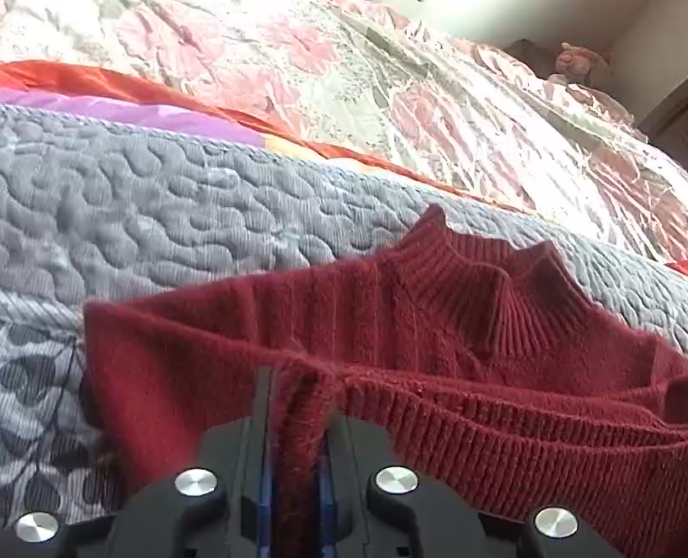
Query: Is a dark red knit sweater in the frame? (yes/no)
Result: yes
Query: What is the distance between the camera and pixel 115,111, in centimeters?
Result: 34.5 centimeters
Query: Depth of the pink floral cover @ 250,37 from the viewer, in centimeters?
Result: 83.9 centimeters
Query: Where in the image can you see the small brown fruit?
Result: I can't find the small brown fruit in this picture.
